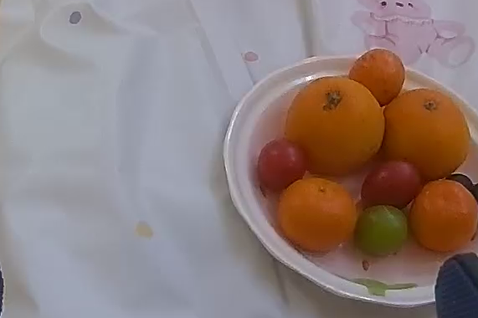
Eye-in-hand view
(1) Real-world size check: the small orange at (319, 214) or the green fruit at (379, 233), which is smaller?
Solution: the green fruit
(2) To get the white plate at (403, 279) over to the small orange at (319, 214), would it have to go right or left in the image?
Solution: left
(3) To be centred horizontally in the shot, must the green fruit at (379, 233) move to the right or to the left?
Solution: left
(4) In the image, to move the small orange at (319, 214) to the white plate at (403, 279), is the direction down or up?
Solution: down
